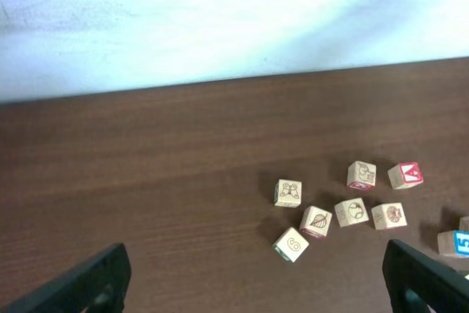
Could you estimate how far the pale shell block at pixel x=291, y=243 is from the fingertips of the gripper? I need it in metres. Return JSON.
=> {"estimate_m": 0.263}
